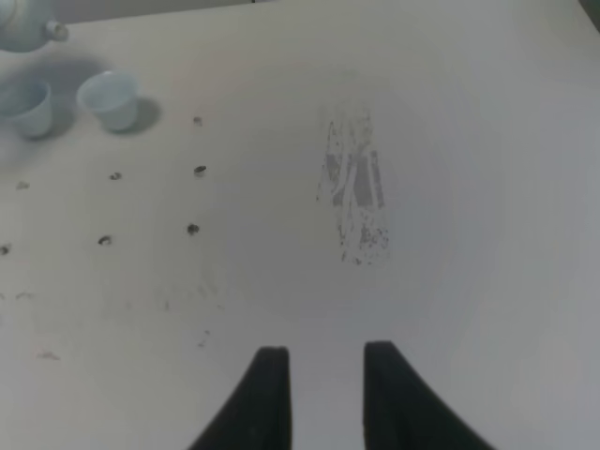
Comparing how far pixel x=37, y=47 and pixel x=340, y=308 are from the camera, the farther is pixel x=37, y=47.
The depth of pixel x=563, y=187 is 19 inches.
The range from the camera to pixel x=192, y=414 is 15 inches.
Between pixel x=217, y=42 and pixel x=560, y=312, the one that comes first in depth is pixel x=560, y=312.
